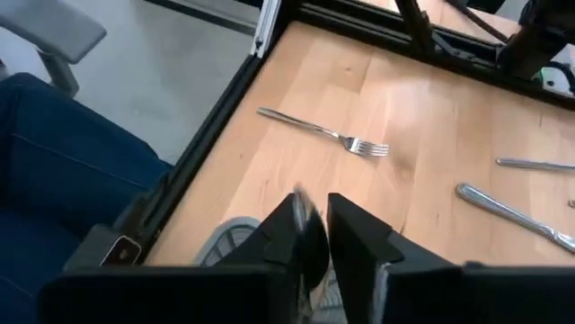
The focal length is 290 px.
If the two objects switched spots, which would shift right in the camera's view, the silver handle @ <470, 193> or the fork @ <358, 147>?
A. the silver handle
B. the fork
B
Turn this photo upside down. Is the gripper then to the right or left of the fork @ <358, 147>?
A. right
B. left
A
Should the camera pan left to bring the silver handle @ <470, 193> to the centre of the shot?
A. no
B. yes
A
